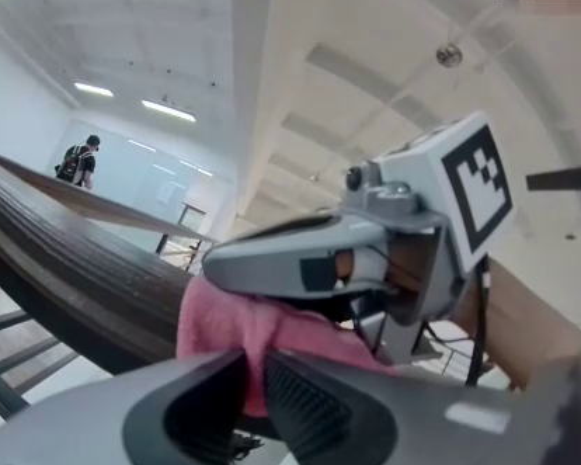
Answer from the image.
Going by depth from the camera, is pixel (205, 61) the nearer one relative to pixel (323, 180)? (Y/N)
Y.
Pixel (212, 183) is how far from pixel (131, 80), in centimeters? No need to be exact.
309 cm.
Q: distance between pixel (261, 222) and pixel (205, 61), in centimeters? No need to be exact.
512 cm.
For this image, determine the depth of pixel (152, 160). Report lengths in centimeters. No need to be exact.
406 cm.
